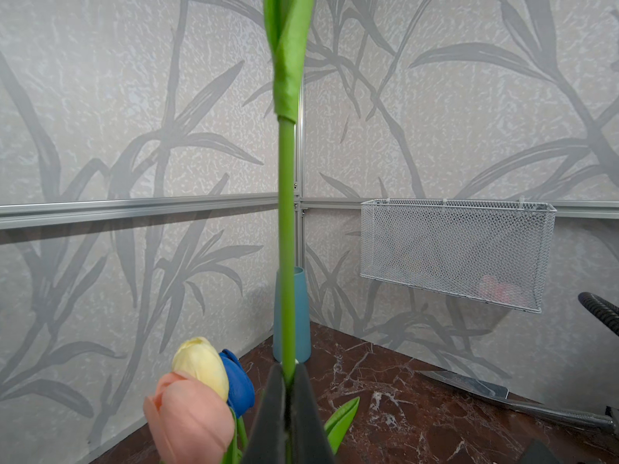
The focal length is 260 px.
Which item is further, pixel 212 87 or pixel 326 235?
pixel 326 235

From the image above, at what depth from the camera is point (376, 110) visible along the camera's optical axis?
28.27 inches

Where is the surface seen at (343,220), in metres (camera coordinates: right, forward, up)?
(0.102, 0.811, 0.032)

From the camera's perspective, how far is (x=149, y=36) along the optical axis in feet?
1.528

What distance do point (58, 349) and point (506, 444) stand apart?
2.492 feet

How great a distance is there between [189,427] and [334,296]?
770 mm

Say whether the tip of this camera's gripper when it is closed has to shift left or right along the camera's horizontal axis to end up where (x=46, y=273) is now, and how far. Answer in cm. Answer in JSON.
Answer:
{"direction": "left", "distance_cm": 39.9}

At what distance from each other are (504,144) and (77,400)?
3.080ft

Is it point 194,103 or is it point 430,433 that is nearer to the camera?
point 430,433

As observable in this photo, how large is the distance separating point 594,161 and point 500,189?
0.456ft

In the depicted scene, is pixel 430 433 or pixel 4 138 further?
pixel 430 433

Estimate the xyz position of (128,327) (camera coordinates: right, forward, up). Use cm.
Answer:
(-35.1, 47.6, -17.3)

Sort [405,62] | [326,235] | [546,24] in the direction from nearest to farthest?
1. [546,24]
2. [405,62]
3. [326,235]

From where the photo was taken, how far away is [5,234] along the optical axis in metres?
0.330

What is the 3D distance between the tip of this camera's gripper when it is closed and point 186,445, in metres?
0.067

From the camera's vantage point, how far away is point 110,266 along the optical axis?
0.444 m

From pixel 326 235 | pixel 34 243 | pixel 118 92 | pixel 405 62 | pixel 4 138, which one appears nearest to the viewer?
pixel 4 138

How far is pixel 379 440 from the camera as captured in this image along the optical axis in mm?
467

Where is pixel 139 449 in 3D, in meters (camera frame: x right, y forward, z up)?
(-0.292, 0.425, -0.349)

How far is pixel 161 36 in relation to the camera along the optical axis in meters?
0.482

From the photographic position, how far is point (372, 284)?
2.597 ft

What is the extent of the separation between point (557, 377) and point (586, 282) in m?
0.201

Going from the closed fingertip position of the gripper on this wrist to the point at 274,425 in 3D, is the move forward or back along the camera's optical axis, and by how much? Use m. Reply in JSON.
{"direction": "back", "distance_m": 0.028}

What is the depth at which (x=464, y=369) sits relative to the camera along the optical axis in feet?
2.258

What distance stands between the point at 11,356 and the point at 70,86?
388 millimetres

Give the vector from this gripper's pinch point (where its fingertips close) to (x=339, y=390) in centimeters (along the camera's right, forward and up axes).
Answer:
(7.1, 48.0, -27.3)

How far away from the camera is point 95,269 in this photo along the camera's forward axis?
0.424m
